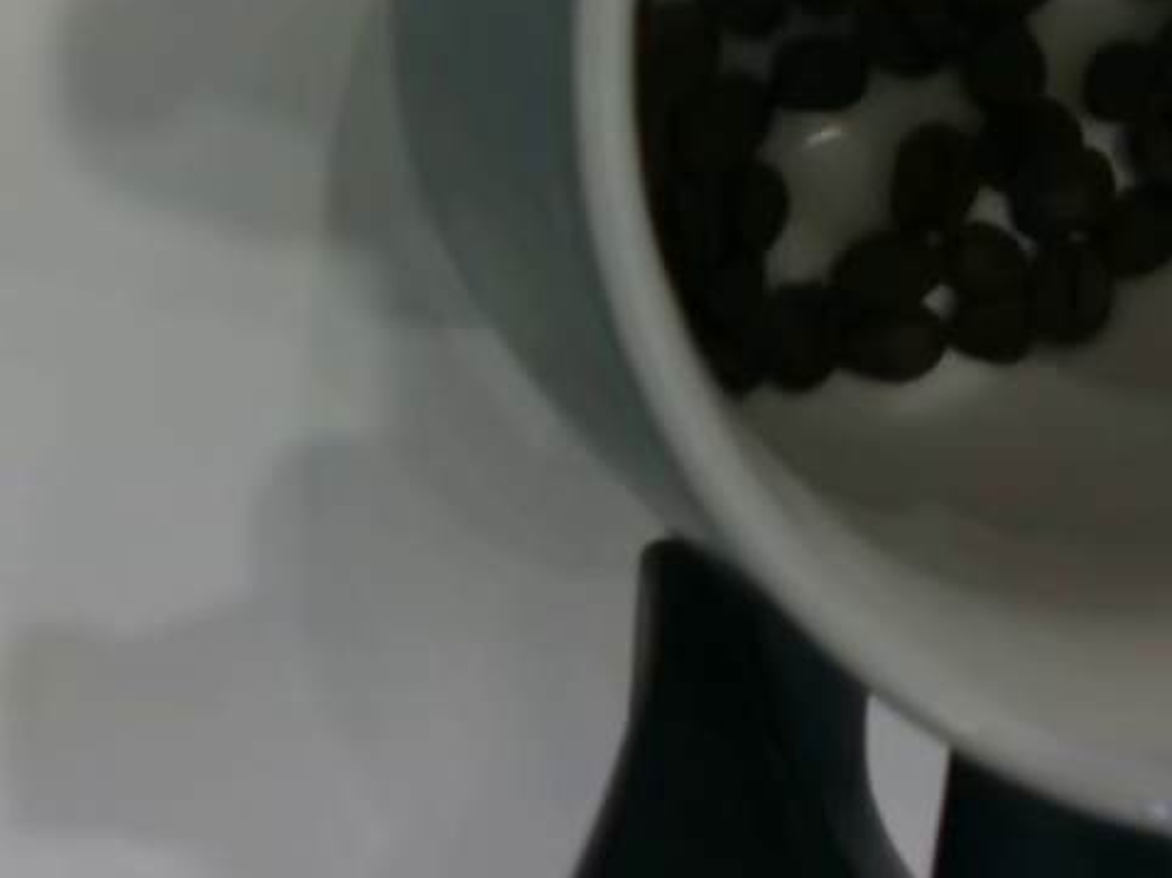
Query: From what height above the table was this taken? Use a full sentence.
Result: The lens's height over the table is 165 millimetres.
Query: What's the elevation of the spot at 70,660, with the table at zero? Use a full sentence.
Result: The spot at 70,660 is 0 millimetres above the table.
